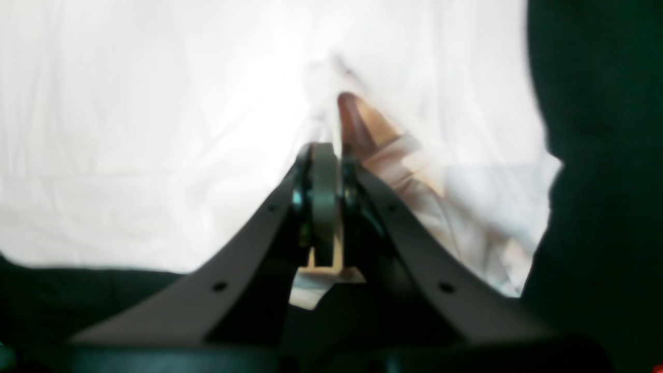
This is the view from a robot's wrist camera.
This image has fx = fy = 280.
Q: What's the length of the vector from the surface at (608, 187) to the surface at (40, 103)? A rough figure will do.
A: 17 inches.
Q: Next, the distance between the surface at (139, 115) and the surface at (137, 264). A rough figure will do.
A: 5 inches.
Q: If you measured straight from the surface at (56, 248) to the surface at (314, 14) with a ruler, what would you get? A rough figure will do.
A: 14 inches.
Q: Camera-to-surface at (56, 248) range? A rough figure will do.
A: 11 inches.
